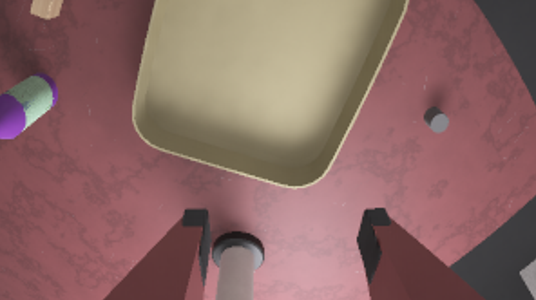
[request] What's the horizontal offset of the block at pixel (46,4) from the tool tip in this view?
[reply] Left 27 cm.
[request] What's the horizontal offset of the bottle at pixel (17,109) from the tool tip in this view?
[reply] Left 30 cm.
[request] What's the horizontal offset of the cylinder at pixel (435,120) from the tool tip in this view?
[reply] Right 23 cm.
